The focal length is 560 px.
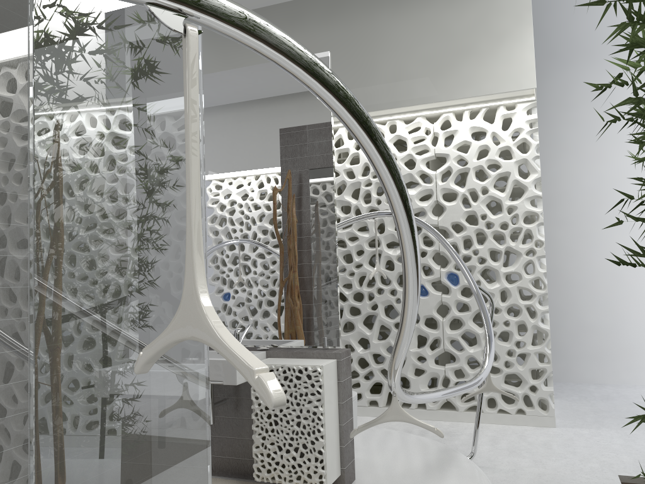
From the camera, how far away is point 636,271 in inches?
277

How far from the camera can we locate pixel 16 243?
1438mm

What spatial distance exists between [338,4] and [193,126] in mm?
5411

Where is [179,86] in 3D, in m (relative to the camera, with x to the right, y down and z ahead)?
(-0.52, -0.57, 2.05)

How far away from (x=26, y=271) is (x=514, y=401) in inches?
196

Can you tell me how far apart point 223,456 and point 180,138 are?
8.30ft

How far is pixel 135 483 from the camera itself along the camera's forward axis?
5.62 ft

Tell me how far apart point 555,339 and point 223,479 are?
5.20 m

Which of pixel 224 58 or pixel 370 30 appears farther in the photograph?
pixel 224 58

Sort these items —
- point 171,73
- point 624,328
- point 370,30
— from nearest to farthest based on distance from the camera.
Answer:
1. point 171,73
2. point 370,30
3. point 624,328

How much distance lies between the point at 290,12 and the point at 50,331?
5264mm

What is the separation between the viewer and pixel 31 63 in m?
1.45

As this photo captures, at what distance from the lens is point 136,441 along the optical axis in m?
1.73

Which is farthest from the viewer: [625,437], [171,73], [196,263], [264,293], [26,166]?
[625,437]

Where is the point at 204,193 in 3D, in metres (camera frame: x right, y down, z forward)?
(-0.46, -0.19, 2.16)

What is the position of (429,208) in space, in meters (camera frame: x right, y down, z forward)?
(1.10, -0.35, 5.74)

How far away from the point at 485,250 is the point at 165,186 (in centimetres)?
418

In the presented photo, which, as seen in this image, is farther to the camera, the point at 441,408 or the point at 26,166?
the point at 441,408

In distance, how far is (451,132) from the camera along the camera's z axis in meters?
5.71

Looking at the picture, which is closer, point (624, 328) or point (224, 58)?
point (224, 58)

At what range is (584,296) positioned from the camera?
23.7 ft

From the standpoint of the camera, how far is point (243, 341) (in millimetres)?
3908

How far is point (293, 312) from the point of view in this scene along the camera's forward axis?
3.78m
